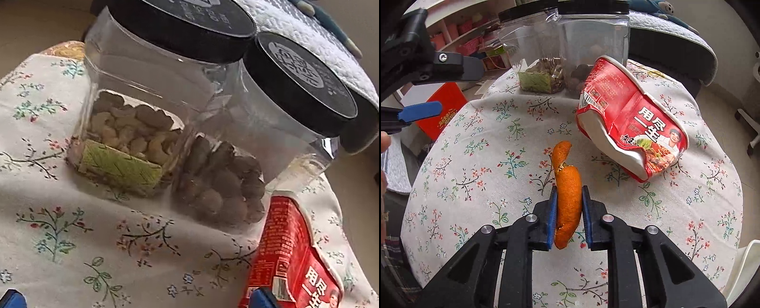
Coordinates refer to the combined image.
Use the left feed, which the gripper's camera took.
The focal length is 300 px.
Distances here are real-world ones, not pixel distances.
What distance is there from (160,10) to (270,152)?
0.12 metres

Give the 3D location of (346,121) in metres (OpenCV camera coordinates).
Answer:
(0.105, -0.026, 0.183)

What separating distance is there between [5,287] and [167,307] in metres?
0.12

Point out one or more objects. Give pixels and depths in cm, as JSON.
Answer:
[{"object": "floral tablecloth", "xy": [56, 241], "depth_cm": 20.1}, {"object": "crushed red noodle cup", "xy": [295, 260], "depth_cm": 19.9}]

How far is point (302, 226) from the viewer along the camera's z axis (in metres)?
0.22

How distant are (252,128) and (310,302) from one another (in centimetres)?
15.2

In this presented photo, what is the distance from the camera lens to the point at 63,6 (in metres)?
1.00

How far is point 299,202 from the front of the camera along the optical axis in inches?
8.52

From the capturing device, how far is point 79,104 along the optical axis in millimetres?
292

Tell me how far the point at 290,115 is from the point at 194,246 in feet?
0.42

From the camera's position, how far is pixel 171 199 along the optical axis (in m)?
0.26

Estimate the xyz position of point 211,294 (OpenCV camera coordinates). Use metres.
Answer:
(0.021, 0.113, 0.228)

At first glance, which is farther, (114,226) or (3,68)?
(3,68)

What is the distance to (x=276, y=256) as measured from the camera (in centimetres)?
18.9

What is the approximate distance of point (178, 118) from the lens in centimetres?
19.9

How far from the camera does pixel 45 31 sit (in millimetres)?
849

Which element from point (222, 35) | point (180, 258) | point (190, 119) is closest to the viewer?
point (222, 35)

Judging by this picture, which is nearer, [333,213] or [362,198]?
[333,213]
